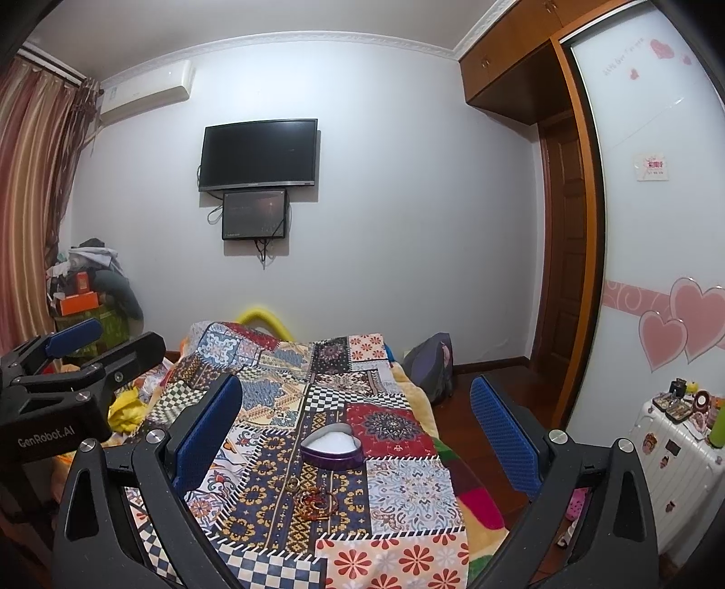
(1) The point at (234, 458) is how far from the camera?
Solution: About 39.2 cm.
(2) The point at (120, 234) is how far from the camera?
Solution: About 142.6 cm.
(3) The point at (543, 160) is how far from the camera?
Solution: About 160.3 cm.
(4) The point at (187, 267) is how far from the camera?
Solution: About 155.8 cm.
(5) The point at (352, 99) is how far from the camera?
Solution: About 148.4 cm.
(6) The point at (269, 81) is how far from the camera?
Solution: About 138.6 cm.
